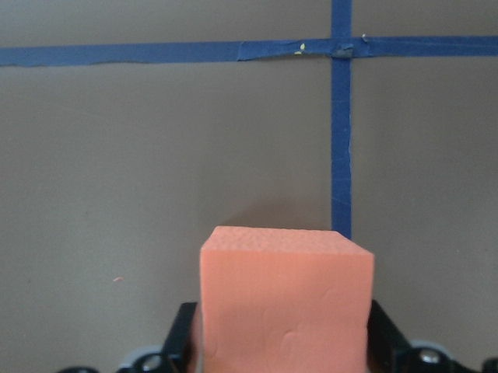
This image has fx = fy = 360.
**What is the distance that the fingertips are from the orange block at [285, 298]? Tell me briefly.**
The distance from the fingertips to the orange block at [285, 298] is 47 millimeters.

